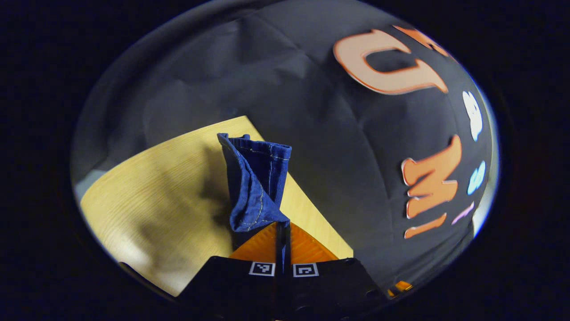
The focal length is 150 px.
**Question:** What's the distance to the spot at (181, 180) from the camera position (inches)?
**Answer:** around 8.2 inches

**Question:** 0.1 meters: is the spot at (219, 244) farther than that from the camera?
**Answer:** yes

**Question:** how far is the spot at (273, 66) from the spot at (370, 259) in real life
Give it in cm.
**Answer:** around 149.3 centimeters

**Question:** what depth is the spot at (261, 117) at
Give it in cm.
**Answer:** around 48.0 centimeters

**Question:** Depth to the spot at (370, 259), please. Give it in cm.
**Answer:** around 74.7 centimeters

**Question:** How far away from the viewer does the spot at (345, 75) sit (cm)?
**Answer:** around 31.8 centimeters

